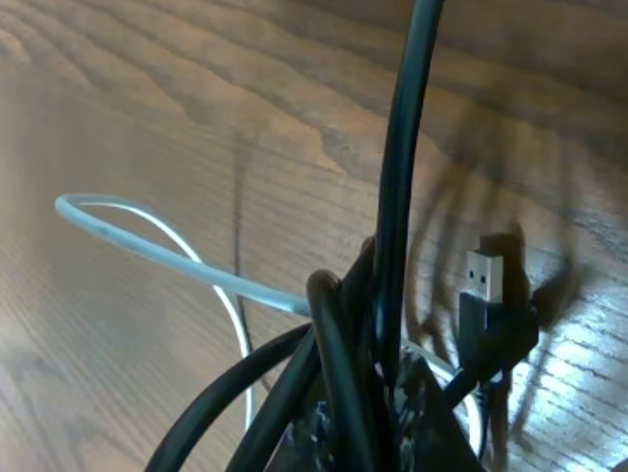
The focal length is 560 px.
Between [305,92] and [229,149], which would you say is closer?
[305,92]

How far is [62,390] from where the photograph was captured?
36.6 cm

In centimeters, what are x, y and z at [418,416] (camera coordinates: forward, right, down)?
(7.3, 1.4, 2.3)

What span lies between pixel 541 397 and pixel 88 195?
10.03 inches

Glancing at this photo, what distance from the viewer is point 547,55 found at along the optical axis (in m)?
0.13

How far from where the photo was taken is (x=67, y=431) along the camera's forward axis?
369 millimetres

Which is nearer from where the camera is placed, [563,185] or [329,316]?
[329,316]

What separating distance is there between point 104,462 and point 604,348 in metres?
0.30

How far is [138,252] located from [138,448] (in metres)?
0.11

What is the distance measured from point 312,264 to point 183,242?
79 millimetres

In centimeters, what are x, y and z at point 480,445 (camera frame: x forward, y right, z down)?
(15.9, 4.8, 6.0)

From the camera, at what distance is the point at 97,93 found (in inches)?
11.51

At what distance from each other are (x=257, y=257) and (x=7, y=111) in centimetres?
25.6

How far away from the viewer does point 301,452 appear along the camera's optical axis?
0.07 metres

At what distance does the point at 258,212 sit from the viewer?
21.5 cm

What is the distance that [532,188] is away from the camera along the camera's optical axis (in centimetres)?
13.9

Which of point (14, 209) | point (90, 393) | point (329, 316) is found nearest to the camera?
point (329, 316)

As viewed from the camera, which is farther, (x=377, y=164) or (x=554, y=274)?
(x=377, y=164)

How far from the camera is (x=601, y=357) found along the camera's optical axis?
13.2 centimetres

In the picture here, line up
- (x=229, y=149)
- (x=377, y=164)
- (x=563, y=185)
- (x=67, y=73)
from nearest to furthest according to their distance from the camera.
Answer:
(x=563, y=185) < (x=377, y=164) < (x=229, y=149) < (x=67, y=73)

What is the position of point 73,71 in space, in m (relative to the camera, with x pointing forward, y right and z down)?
(0.308, -0.129, -0.089)

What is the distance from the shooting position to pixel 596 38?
0.12m

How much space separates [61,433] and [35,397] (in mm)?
41
